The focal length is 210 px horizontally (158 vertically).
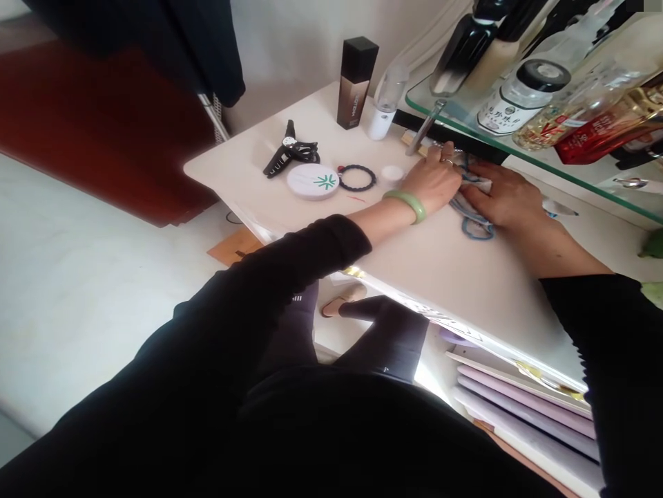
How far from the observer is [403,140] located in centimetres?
36.7

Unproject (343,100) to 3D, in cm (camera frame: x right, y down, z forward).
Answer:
(1.9, -30.4, 33.6)

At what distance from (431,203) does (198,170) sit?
13.28 inches

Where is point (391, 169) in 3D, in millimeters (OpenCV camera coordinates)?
(90, -154, 313)

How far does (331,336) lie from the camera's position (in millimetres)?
850

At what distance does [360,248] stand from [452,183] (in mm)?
176

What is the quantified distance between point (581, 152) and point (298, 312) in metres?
0.564

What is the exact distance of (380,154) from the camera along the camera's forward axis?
1.187 feet

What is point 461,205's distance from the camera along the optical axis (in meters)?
0.326

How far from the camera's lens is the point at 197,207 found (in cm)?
95.7

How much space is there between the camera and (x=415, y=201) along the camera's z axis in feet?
0.822

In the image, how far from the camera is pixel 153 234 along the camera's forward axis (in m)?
0.998

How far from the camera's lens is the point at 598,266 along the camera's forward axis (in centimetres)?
23.8

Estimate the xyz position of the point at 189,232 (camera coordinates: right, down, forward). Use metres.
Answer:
(-0.642, -0.098, 1.020)

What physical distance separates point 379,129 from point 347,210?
0.616 ft

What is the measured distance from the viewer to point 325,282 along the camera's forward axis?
99.2cm
